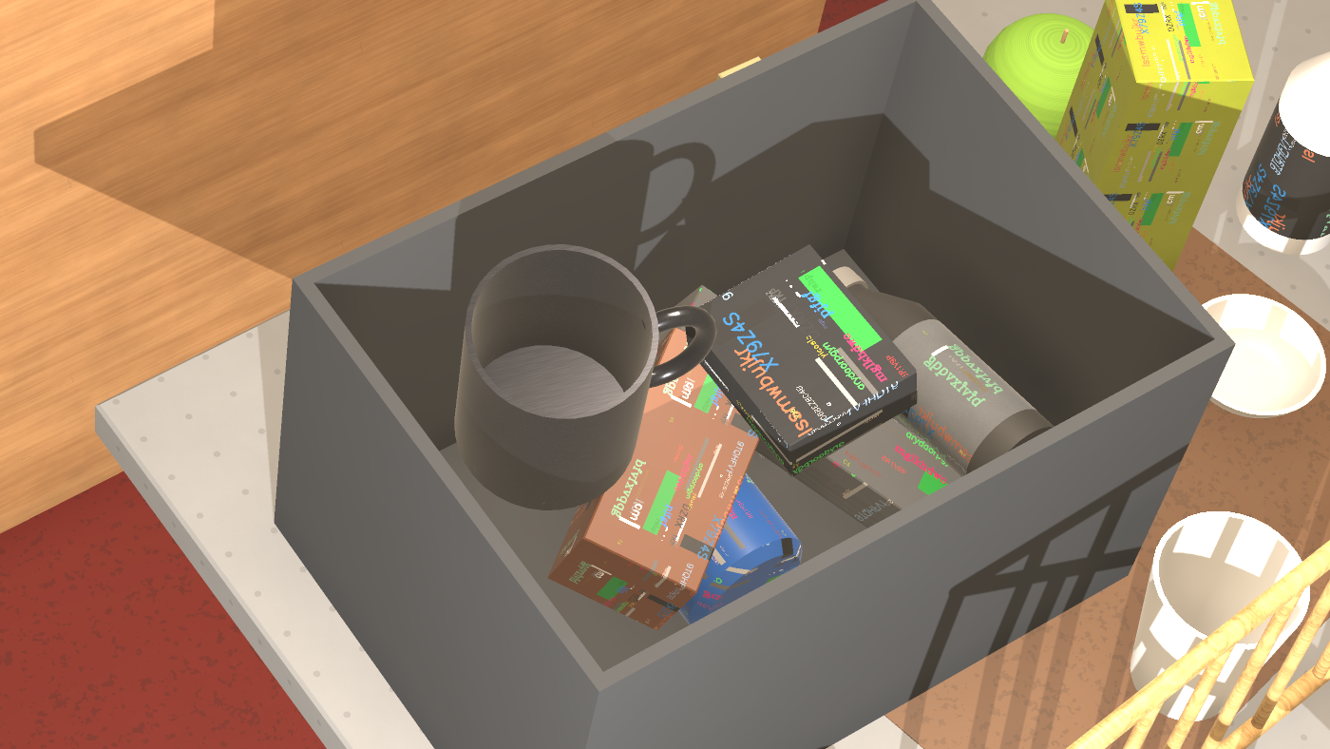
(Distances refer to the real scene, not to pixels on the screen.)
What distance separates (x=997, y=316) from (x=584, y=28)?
0.70m

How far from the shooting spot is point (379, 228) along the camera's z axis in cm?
252.7

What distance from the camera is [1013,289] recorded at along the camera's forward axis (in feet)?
6.05

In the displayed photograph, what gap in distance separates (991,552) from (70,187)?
30.63 inches

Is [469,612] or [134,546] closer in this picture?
[469,612]

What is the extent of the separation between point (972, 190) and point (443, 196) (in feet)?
2.57

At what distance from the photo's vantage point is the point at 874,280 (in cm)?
196.8

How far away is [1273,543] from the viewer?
1.80 metres

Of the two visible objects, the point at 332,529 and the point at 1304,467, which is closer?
the point at 332,529

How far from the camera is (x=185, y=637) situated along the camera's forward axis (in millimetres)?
2489

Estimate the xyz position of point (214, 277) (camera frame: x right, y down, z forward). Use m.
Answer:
(-0.315, -0.068, 2.434)

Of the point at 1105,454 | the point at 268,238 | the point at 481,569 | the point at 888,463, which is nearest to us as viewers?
the point at 481,569

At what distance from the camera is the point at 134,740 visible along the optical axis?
2437mm

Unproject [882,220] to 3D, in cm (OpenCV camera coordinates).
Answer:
(12.0, -8.6, 193.1)

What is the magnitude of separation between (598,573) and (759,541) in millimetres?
94

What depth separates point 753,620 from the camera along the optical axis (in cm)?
159.7

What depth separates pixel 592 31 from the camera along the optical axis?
2505mm

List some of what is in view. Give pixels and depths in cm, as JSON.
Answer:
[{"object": "mug", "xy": [561, 361], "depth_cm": 173.3}]
